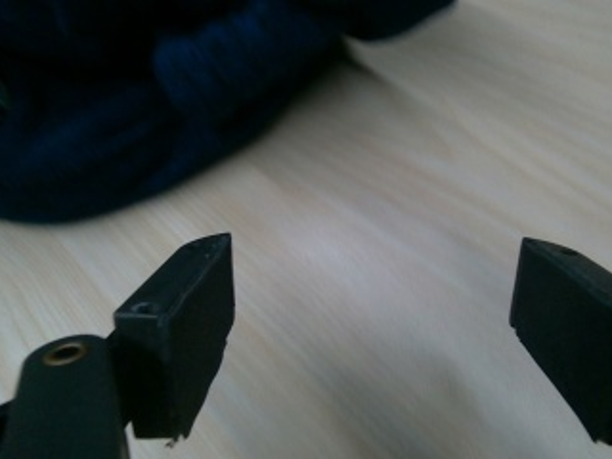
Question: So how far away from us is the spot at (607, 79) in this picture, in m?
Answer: Around 0.182 m.

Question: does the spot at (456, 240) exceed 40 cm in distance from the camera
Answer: No.

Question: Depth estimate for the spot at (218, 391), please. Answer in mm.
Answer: 132 mm, roughly.

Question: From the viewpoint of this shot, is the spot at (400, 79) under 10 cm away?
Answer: No.

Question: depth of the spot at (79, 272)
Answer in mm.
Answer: Depth: 159 mm.

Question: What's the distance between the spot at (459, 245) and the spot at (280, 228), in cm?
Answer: ~6.7 cm

